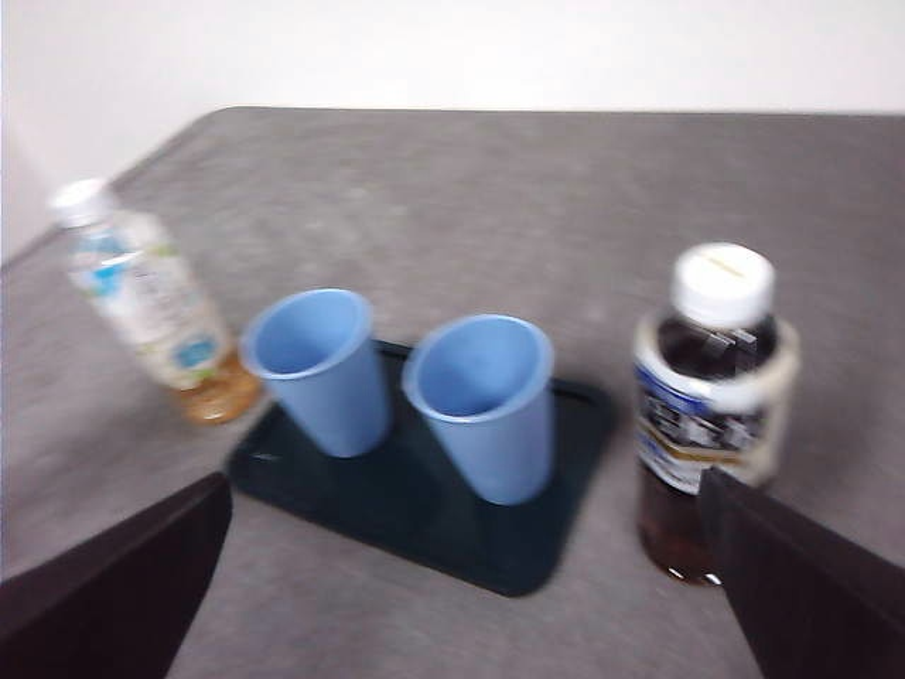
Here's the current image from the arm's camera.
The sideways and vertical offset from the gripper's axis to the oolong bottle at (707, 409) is 9.6 cm to the right and 4.7 cm down.
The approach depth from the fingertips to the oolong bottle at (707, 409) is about 12.3 cm.
